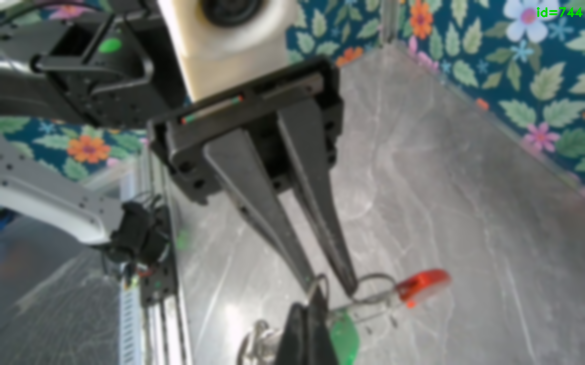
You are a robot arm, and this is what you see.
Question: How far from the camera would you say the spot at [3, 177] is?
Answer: roughly 31.3 centimeters

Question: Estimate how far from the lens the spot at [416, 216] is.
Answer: roughly 47.6 centimeters

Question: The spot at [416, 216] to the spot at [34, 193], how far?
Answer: roughly 57.3 centimeters

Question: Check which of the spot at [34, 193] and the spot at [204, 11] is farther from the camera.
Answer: the spot at [34, 193]

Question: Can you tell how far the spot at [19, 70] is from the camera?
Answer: roughly 17.2 centimeters

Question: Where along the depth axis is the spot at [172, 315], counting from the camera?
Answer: roughly 50.2 centimeters

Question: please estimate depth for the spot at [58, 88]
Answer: roughly 17.9 centimeters

